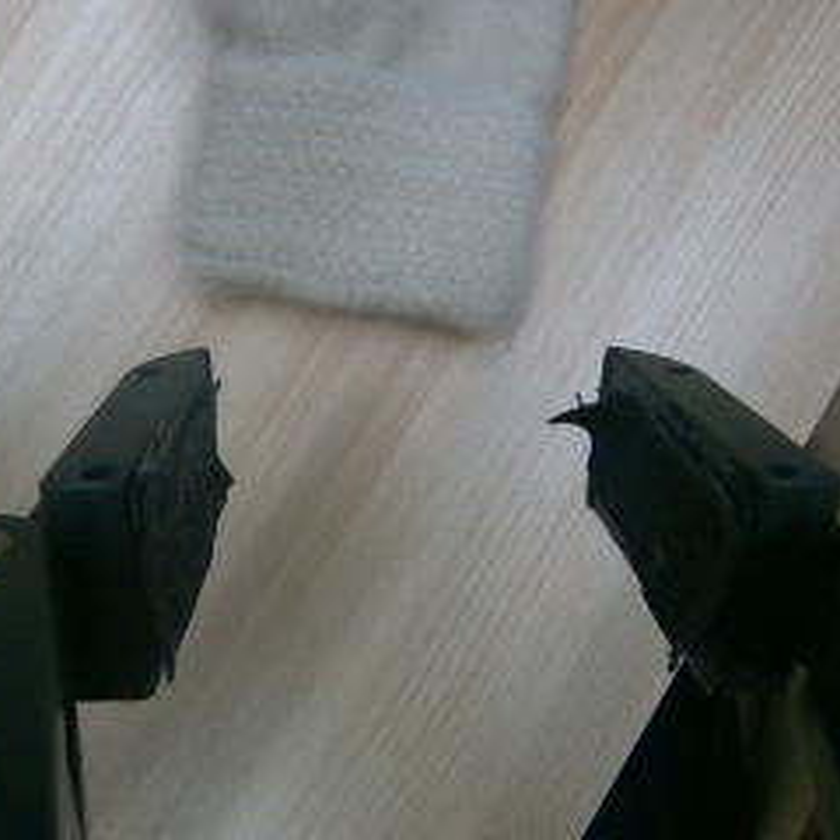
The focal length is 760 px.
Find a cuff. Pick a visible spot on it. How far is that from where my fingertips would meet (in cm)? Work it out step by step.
Where the fingertips would meet: at (390, 387), depth ≈ 10.8 cm
Cuff: at (372, 194), depth ≈ 16.2 cm
Ahead = object depth − fingertip depth = 16.2 − 10.8 = 5.4 cm
Right of the fingertips ≈ -0.1 cm
Down from the fingertips ≈ -4.3 cm
Total distance = √(ahead² + right² + down²) = √(5.4² + (-0.1)² + (-4.3)²) = 6.9 cm
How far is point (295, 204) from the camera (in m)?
0.16
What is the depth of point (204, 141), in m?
0.16
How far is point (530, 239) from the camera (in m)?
0.18
